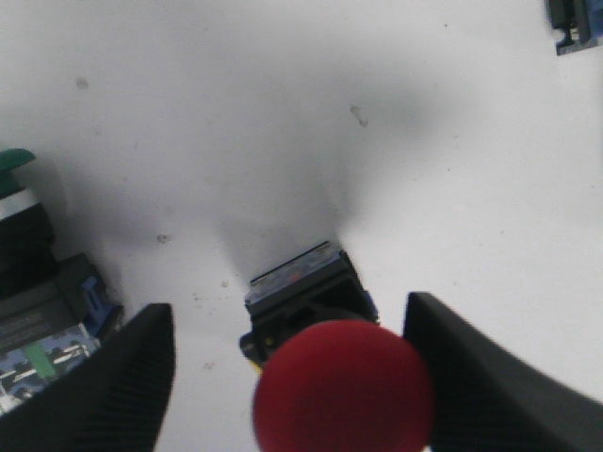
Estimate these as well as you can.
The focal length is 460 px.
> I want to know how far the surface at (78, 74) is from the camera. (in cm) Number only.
16.4
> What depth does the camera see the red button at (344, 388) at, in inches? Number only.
3.6
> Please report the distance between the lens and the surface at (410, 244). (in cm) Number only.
18.2
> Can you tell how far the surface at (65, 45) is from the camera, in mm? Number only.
162
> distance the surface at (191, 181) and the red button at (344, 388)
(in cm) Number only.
10.5
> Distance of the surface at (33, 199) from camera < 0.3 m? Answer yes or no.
yes
